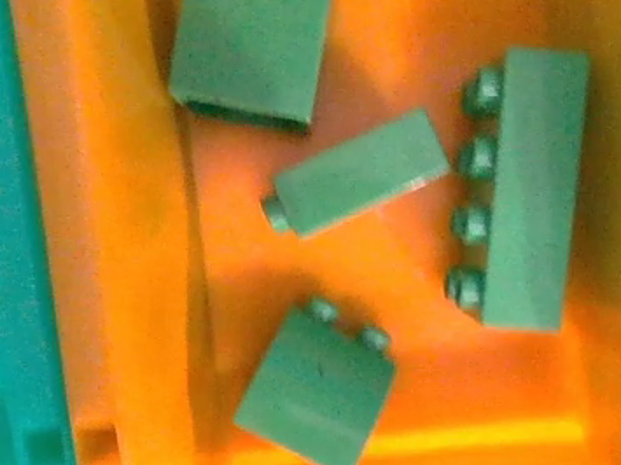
Q1. Which half, bottom or top, does the yellow bin at (x=607, y=430) occupy after the frame is given a three-quarter turn clockwise? Answer in JSON.
A1. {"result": "top"}

Q2. An arrow drawn on the photo from the green brick at (x=394, y=159) to the green lego at (x=254, y=16) points which way horizontally, right or left? Answer in JSON.
A2. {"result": "left"}

Q3. If a bug swapped left and right in a detector, which object would it wrongly call the left one, the green brick at (x=394, y=159) or the green lego at (x=254, y=16)? Answer in JSON.
A3. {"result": "the green brick"}

Q4. After mirroring the image left-to-right, which would appear higher, the green brick at (x=394, y=159) or the green lego at (x=254, y=16)? Answer in JSON.
A4. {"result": "the green lego"}

Q5. If a horizontal line swept up the image from its bottom edge, which would it touch first, the green lego at (x=254, y=16) or the green brick at (x=394, y=159)? Answer in JSON.
A5. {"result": "the green brick"}

